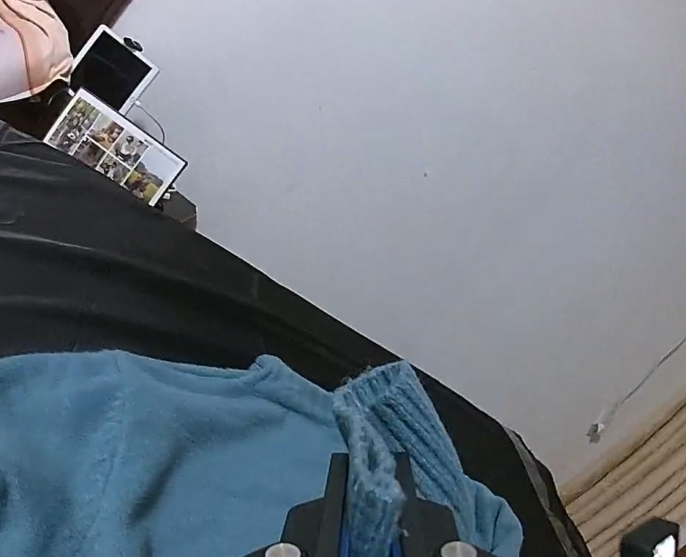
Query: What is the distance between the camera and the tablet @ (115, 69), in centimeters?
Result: Maybe 78.4 cm.
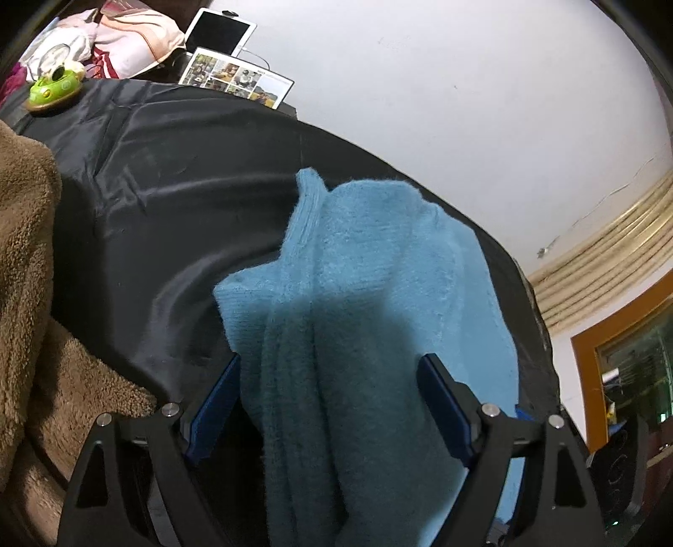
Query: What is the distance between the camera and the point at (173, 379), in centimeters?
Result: Maybe 9.2 cm.
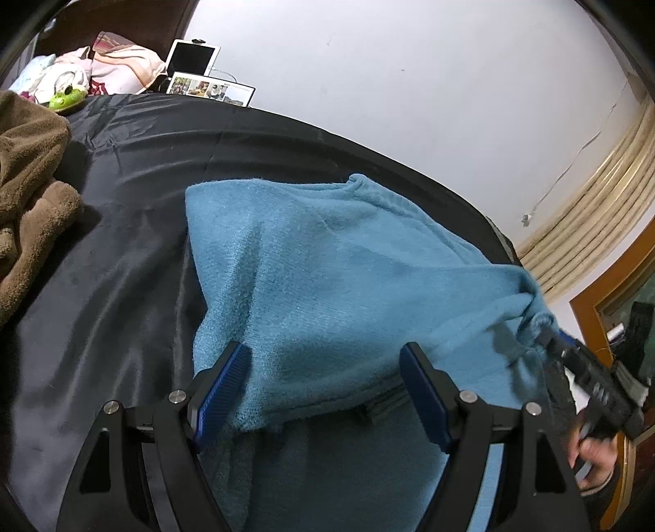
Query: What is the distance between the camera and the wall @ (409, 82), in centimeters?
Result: Maybe 64.4 cm.
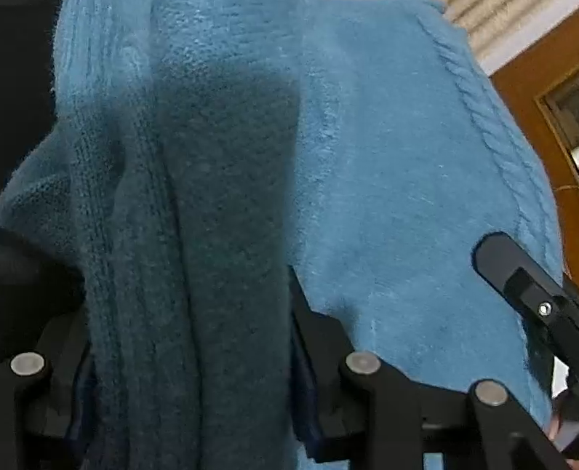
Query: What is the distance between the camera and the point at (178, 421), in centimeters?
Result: Maybe 8.4 cm.
